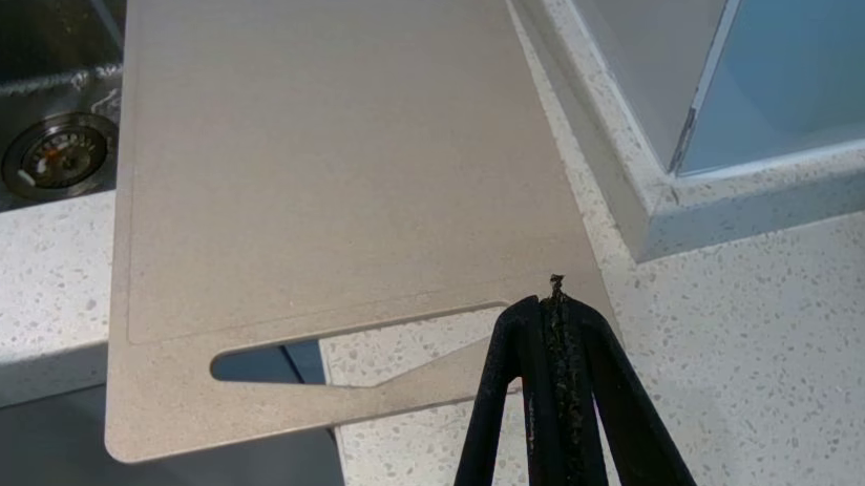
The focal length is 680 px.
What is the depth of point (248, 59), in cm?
41.3
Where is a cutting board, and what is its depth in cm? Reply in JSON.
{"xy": [313, 163], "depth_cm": 37.7}
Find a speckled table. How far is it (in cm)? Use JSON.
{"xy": [755, 465], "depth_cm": 30.1}
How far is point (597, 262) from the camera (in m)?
0.351
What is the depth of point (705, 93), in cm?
27.2
